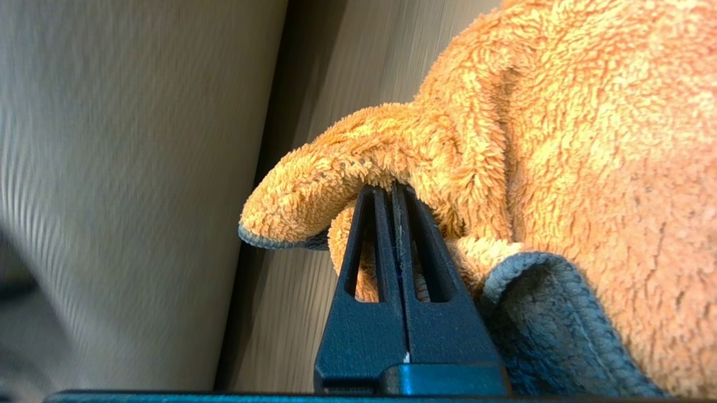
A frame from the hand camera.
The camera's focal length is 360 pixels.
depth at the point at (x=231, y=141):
22.9 cm.
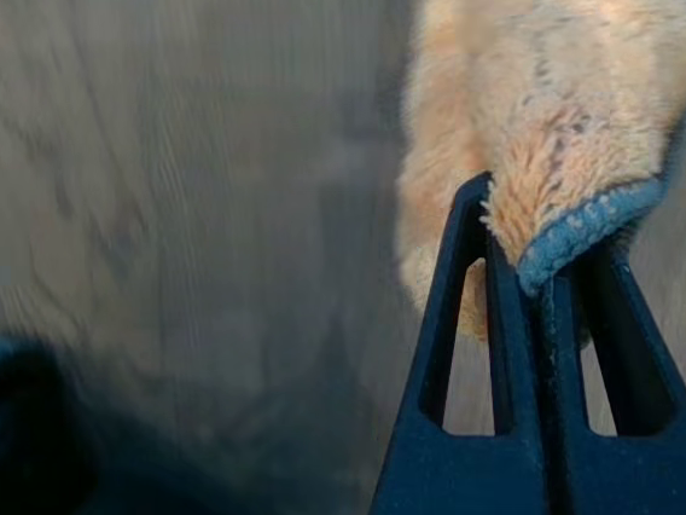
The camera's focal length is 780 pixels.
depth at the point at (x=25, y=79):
50.2 cm.
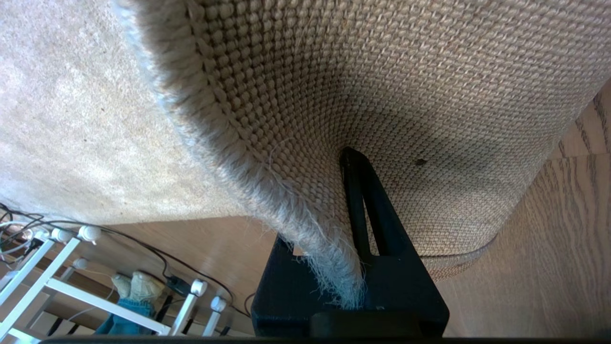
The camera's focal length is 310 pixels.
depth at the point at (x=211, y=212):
56.7 cm.
